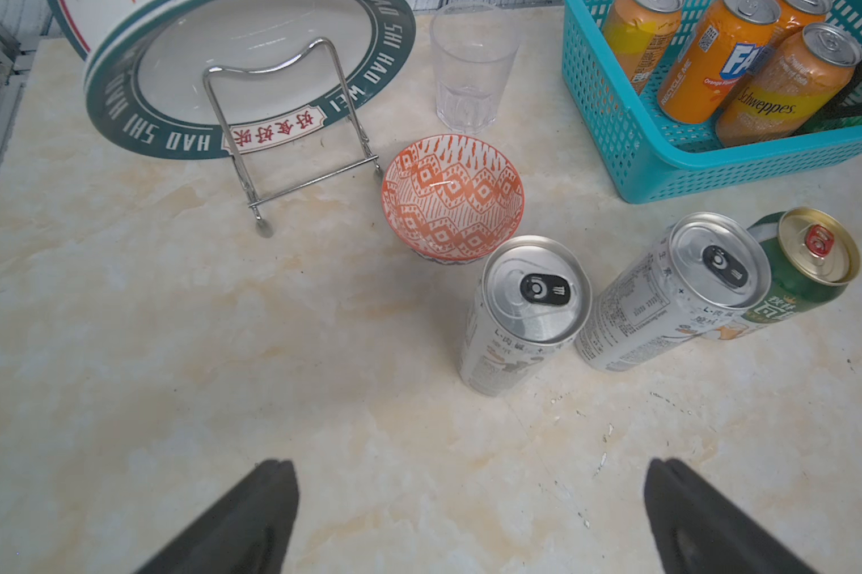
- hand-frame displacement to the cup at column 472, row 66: right 11 millimeters; up 75 millimeters; forward 296 millimeters
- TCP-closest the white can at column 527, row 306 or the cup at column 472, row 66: the white can
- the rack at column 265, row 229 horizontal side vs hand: left
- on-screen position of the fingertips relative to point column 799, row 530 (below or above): above
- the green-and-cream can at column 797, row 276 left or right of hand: right
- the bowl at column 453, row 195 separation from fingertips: 278 millimeters
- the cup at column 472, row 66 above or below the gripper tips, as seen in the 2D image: above
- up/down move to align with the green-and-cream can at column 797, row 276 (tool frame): down 31 millimeters
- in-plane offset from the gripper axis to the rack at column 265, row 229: left 170 millimeters; down 45 millimeters
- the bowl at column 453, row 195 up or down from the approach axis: down
